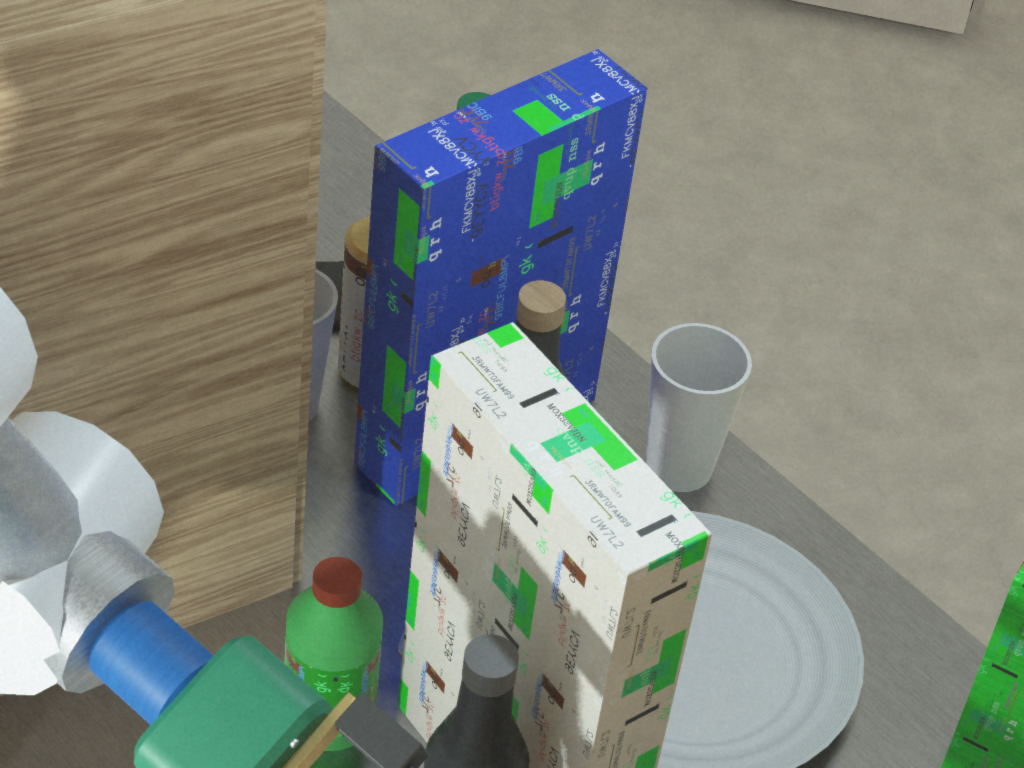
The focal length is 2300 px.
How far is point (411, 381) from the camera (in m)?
1.542
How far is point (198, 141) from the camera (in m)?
1.247
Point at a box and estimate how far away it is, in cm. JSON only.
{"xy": [490, 237], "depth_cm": 150.0}
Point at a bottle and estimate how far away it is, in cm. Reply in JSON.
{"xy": [335, 636], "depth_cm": 140.4}
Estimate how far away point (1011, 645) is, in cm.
139.9
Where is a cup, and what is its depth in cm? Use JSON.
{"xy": [689, 413], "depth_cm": 159.5}
